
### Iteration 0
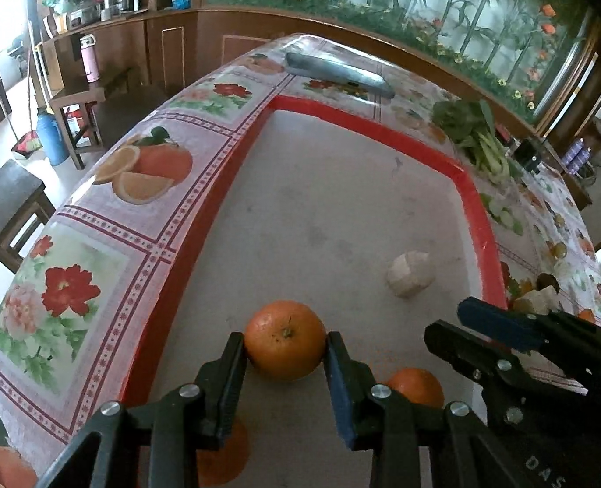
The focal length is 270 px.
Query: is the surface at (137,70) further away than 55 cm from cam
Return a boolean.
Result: true
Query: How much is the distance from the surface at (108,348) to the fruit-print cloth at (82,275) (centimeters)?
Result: 4.6 cm

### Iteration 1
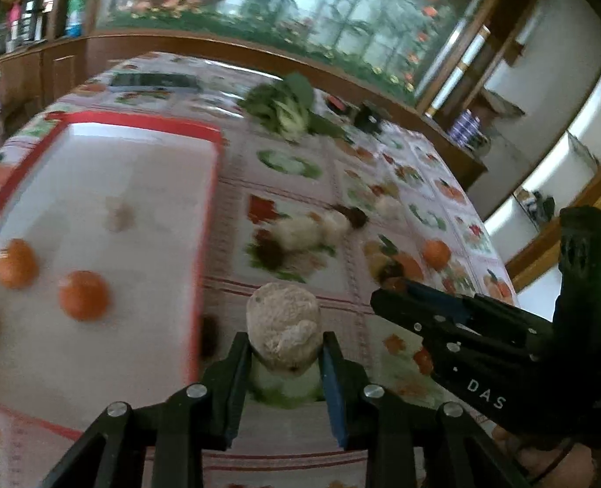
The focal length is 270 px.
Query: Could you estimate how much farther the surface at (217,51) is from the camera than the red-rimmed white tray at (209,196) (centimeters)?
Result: 72.3 cm
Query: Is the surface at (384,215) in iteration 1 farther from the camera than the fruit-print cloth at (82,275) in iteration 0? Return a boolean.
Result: true

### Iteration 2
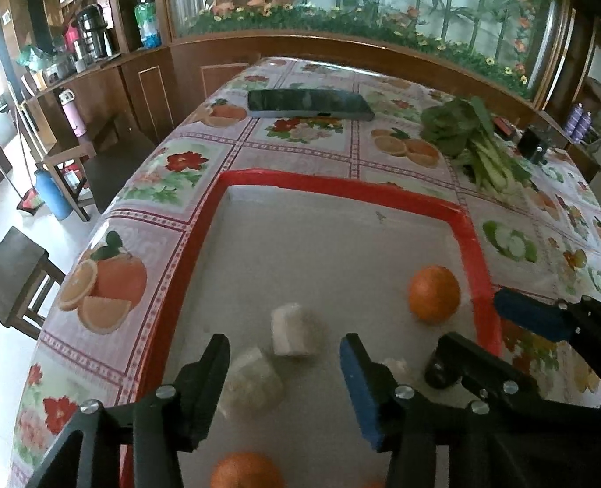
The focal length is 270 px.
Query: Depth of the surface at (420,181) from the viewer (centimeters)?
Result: 25.2 cm
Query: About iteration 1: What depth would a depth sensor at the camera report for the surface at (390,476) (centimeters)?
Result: 4.0 cm
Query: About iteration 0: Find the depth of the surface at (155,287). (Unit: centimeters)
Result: 12.8 cm

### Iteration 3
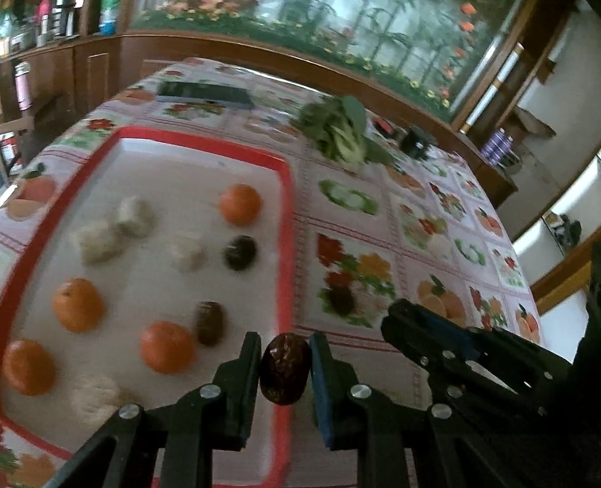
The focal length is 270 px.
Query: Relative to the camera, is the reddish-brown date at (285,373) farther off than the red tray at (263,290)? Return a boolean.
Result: false
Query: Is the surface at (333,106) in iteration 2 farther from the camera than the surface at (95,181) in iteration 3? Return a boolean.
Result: true
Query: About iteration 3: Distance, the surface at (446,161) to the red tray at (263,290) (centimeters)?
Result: 62.8 cm
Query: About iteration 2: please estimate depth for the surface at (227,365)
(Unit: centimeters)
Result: 10.5 cm
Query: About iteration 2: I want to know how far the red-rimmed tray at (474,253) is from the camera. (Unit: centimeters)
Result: 17.1 cm
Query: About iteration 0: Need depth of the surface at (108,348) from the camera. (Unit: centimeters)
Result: 10.3 cm
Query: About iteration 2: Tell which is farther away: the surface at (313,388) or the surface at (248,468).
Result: the surface at (313,388)
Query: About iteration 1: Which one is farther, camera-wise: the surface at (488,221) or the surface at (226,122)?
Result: the surface at (488,221)
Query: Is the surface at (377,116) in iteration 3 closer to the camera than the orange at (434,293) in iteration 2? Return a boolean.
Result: false
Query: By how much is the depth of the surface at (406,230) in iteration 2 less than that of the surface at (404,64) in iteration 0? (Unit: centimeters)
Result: 70.1 cm
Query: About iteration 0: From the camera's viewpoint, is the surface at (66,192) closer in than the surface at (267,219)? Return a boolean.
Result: false
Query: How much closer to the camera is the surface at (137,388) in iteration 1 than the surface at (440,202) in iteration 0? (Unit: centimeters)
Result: 10.9 cm
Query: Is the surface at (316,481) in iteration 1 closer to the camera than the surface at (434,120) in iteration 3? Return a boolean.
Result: true
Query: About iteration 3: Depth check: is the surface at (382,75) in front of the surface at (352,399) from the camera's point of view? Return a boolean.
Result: false
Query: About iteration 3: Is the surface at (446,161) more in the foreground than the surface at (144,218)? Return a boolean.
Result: false
